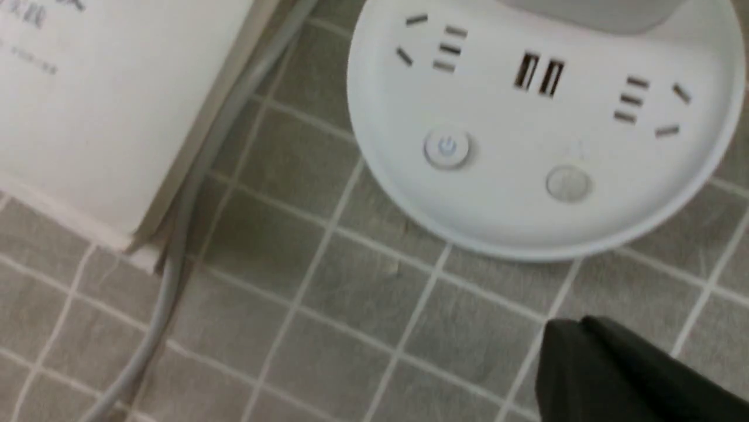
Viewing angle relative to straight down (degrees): 8
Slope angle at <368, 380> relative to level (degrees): 0
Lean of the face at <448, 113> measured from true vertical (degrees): 89
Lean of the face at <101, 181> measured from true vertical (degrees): 87
